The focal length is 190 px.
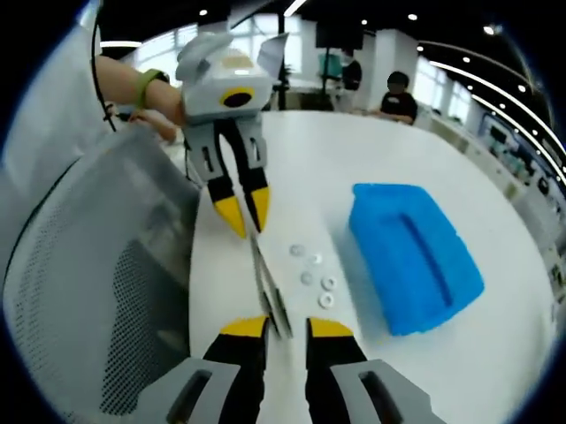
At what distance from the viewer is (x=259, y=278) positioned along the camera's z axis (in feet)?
0.58

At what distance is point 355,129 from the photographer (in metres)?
0.52

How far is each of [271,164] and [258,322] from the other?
0.29 meters

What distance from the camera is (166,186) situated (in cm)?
20.3

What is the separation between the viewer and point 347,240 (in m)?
0.21

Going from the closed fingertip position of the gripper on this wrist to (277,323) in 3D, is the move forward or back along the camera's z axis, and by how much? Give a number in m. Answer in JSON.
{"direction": "forward", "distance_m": 0.023}

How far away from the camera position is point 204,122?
0.467 ft

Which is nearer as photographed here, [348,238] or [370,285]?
[370,285]

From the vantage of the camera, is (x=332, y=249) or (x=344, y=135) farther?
(x=344, y=135)

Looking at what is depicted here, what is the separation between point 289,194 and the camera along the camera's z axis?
10.54 inches

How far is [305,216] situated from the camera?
0.781 ft

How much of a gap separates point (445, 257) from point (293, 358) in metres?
0.21

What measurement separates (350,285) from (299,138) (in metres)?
0.37

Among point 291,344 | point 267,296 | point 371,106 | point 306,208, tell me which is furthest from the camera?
point 371,106

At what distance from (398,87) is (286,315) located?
2349 mm

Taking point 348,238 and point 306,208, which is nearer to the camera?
point 348,238

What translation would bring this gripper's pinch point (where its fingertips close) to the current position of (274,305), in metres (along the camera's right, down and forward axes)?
(-0.014, 0.011, 0.035)

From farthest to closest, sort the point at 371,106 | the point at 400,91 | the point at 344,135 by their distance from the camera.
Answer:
the point at 371,106, the point at 400,91, the point at 344,135

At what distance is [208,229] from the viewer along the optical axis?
0.22 metres

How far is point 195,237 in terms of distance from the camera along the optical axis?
0.21 m

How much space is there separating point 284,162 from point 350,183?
12.7 centimetres

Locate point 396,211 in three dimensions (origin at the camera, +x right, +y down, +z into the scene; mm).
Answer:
(160, -20, 236)

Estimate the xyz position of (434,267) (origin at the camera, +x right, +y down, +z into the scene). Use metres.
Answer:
(0.189, 0.053, 0.178)

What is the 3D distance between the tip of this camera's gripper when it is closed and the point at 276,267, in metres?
0.07

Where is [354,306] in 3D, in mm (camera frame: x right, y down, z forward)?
(66, 78, 160)

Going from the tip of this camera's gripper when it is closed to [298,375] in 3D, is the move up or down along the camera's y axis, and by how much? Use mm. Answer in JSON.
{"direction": "down", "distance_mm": 61}

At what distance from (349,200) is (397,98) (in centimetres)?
208.1
